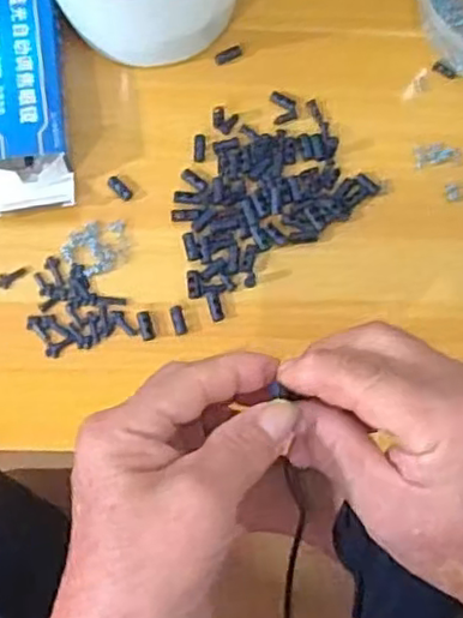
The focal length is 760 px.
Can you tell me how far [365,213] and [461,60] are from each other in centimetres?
13.0

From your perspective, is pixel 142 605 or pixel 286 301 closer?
pixel 142 605

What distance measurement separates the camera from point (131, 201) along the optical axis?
0.50 m

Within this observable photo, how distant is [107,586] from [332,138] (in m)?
0.34

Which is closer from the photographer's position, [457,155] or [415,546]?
[415,546]

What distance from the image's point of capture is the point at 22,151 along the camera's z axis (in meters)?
0.48

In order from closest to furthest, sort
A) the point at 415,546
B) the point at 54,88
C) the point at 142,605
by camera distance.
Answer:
1. the point at 142,605
2. the point at 415,546
3. the point at 54,88

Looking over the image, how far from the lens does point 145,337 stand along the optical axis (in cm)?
47.9

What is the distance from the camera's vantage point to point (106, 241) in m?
0.49

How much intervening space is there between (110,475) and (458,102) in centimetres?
38.6

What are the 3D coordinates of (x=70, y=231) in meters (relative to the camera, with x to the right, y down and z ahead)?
(-0.105, -0.051, 0.493)

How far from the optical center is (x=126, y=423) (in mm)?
286

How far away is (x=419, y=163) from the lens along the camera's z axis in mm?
512

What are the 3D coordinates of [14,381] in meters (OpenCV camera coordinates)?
(-0.135, 0.045, 0.470)

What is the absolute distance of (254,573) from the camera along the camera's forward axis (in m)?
0.93

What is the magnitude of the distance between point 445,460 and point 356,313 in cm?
22.5

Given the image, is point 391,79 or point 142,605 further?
point 391,79

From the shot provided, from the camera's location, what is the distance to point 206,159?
506 mm

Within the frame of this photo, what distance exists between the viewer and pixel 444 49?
1.732ft

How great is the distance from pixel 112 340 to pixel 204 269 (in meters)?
0.07

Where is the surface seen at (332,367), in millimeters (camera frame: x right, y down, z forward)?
(40, 23, 298)

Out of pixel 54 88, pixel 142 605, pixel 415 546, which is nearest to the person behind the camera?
pixel 142 605
